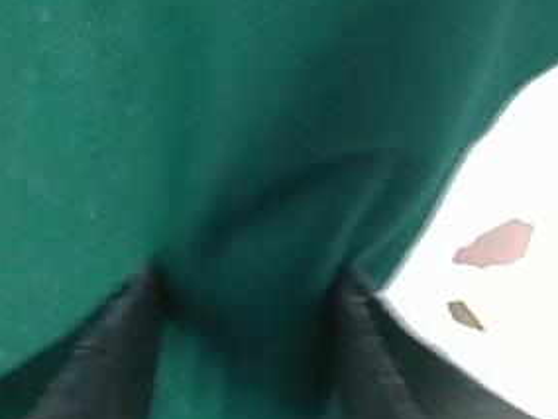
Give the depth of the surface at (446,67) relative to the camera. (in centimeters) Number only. 14.4
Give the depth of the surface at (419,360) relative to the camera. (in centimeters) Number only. 9.8
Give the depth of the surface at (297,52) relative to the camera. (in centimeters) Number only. 14.2
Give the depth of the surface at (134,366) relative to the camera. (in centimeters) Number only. 11.6
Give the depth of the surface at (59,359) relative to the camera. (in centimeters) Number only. 10.1
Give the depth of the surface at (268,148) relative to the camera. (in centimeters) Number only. 14.7
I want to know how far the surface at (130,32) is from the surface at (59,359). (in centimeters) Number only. 7.4
